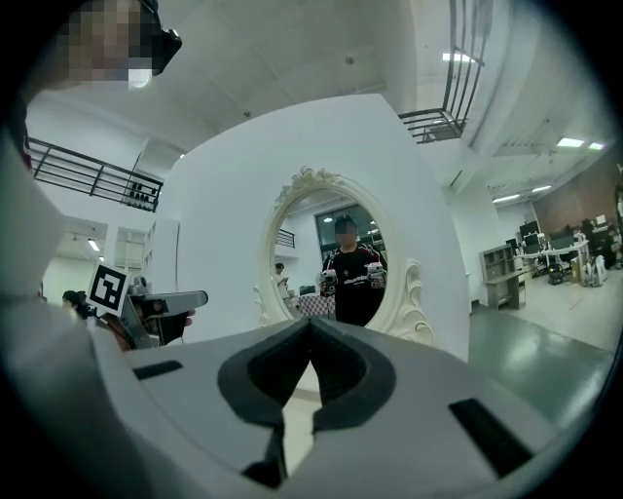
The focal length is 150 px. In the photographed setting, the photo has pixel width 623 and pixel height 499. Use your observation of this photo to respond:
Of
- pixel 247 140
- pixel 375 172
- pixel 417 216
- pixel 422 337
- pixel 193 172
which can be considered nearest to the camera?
pixel 422 337

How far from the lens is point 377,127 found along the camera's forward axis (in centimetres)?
49.7

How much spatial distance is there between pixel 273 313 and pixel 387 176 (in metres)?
0.674

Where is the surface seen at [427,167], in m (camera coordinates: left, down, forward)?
(-0.419, -0.293, 0.411)

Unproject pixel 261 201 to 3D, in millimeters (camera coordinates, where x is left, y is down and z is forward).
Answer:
(241, -221, 658)

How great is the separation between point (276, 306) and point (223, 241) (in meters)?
0.480

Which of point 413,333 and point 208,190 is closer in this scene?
point 413,333

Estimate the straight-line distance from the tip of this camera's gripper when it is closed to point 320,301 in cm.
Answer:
44.2

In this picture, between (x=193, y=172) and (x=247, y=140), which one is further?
(x=193, y=172)

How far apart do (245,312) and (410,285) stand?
0.666 meters

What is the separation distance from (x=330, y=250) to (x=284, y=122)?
32.12 inches

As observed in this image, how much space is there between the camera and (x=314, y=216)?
1.846 ft

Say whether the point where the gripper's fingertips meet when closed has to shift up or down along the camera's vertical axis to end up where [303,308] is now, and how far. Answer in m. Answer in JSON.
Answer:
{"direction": "down", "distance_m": 0.181}

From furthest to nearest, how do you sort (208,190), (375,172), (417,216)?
(208,190) → (375,172) → (417,216)

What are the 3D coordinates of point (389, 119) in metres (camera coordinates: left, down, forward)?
(-0.346, -0.572, 0.483)

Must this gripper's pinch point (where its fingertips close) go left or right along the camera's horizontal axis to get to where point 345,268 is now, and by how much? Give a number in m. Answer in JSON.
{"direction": "right", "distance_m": 0.122}

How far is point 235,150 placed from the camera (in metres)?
0.882

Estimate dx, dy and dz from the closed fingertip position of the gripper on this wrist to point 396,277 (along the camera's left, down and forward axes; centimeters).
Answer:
(-25.0, 3.1, 27.8)

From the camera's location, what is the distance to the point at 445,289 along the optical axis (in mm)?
350

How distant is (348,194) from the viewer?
0.489 meters

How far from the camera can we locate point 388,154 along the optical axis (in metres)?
0.465

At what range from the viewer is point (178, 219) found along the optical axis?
1250mm

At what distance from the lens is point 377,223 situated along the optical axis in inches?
17.10

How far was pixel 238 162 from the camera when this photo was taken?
811 mm

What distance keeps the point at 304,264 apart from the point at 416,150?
0.627 metres

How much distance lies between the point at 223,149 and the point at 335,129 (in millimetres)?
1015
